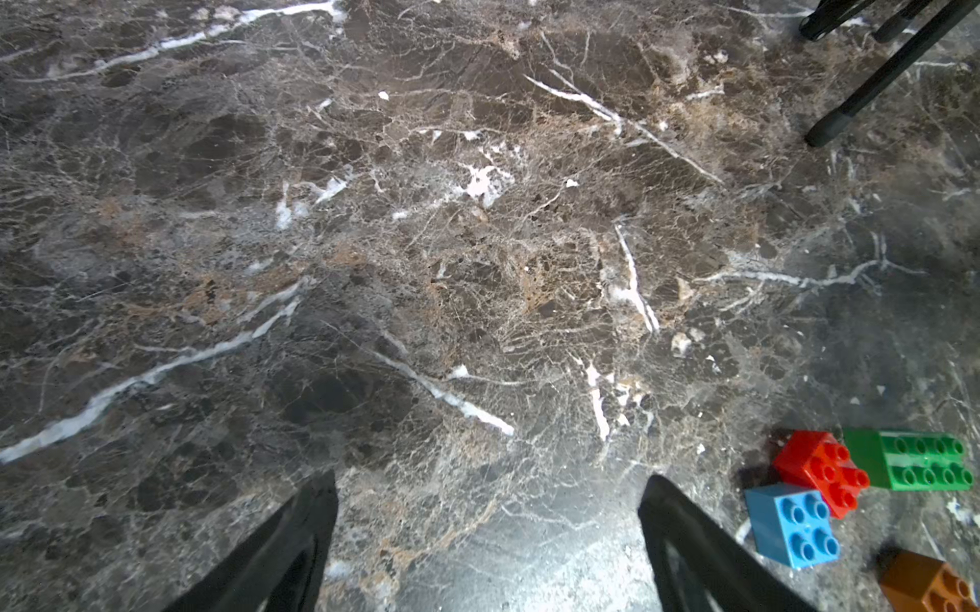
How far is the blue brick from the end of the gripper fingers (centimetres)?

About 19.9 centimeters.

